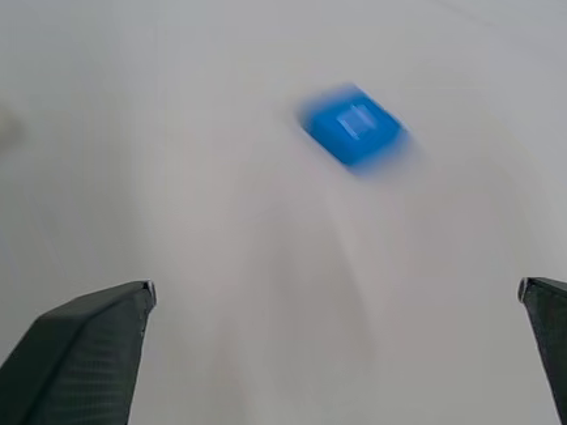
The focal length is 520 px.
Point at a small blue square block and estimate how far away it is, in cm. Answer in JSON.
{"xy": [345, 122], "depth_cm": 21.4}
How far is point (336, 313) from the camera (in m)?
0.172
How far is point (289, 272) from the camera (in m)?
0.179
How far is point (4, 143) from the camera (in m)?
0.186
